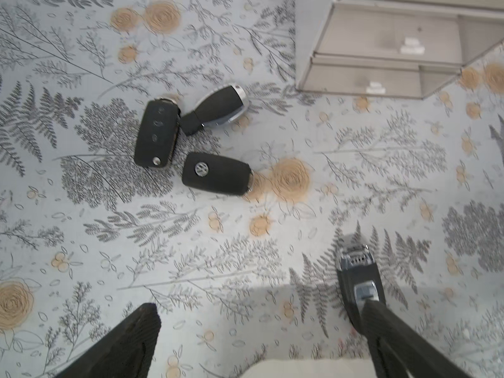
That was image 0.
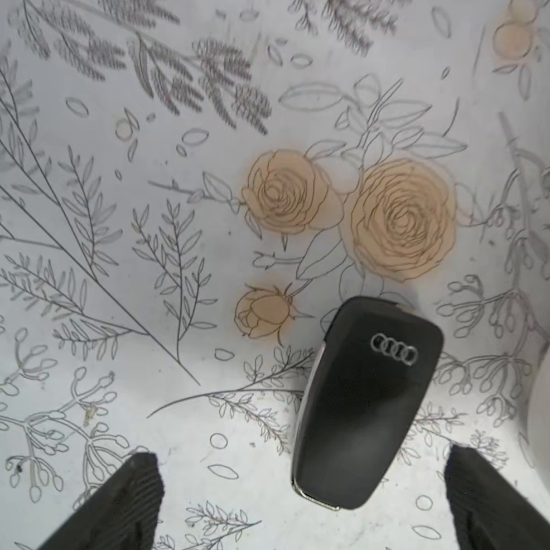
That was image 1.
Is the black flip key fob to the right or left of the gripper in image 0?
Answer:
Left
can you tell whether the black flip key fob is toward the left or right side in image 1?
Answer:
Right
